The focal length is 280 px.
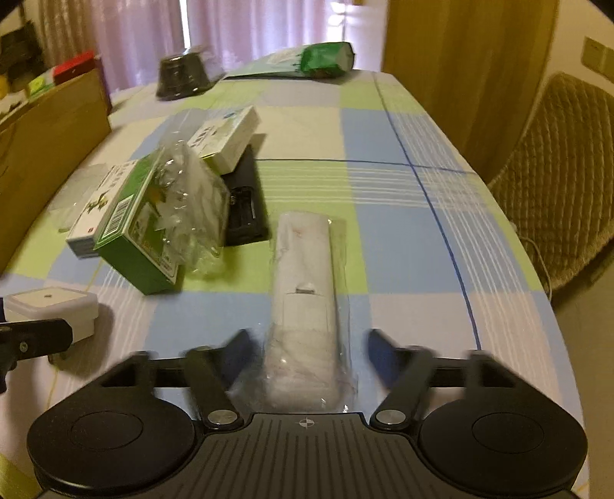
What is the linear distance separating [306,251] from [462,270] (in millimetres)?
125

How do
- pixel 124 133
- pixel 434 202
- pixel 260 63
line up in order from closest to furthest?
pixel 434 202
pixel 124 133
pixel 260 63

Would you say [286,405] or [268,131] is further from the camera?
[268,131]

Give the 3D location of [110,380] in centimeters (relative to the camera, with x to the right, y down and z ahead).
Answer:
(-5.7, 3.3, 6.4)

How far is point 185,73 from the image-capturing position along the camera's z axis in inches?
16.97

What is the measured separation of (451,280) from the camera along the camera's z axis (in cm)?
19.6

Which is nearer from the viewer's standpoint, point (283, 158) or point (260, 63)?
point (283, 158)

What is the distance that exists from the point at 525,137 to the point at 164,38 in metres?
1.658

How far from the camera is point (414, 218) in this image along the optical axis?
0.238m

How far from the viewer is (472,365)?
74 mm

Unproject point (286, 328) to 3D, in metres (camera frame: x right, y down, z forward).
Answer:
(-0.009, 0.031, 0.138)

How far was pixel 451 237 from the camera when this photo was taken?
22.4 centimetres

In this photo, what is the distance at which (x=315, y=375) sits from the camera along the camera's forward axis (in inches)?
4.79

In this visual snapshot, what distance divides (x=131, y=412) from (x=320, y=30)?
154.5 cm

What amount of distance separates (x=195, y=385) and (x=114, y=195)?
23.9 cm

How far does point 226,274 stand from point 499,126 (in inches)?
35.08

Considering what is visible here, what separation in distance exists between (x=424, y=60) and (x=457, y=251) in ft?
2.016

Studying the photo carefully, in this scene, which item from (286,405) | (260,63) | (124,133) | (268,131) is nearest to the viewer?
(286,405)

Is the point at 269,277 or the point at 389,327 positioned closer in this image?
the point at 389,327

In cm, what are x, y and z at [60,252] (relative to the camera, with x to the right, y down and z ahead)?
(-24.9, -1.3, 21.2)

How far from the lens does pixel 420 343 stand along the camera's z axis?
0.165 meters

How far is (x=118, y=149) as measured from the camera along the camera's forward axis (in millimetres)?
340

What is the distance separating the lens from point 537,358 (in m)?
0.150
